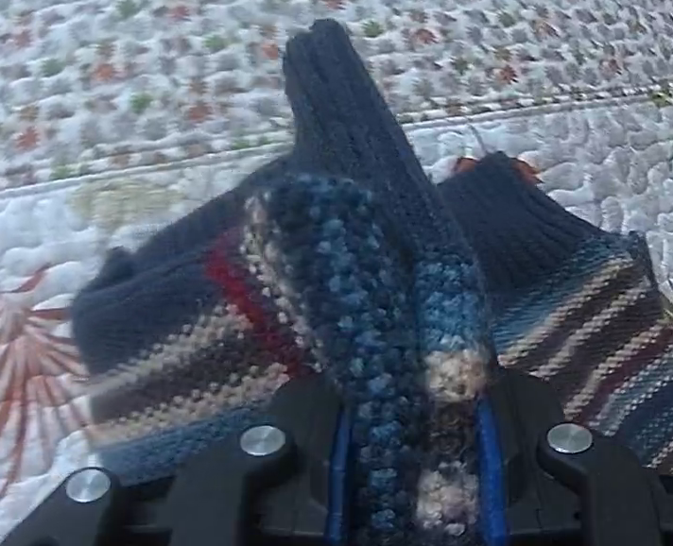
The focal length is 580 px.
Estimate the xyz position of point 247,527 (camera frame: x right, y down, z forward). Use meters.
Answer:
(-0.012, 0.033, 0.069)

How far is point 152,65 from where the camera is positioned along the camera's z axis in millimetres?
309

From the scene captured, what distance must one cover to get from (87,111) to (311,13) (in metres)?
0.153

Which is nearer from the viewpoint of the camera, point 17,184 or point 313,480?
point 313,480

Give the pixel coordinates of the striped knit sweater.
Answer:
(415,332)

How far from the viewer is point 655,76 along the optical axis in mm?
398

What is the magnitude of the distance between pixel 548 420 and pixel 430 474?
2.2 cm

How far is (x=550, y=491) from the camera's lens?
7.5cm

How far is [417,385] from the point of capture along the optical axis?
0.099 meters

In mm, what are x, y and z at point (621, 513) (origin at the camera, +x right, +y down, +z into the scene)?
(35, 32, 63)

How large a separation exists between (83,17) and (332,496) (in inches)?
12.91

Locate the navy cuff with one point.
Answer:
(339,95)

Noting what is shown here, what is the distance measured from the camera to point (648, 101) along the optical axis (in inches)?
15.41

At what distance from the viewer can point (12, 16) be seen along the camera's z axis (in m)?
0.294

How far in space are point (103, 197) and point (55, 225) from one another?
0.030 meters

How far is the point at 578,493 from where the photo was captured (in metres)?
0.072

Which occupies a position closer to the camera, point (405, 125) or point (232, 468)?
point (232, 468)

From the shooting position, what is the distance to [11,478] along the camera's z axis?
0.799 ft

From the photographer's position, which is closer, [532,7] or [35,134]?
[35,134]
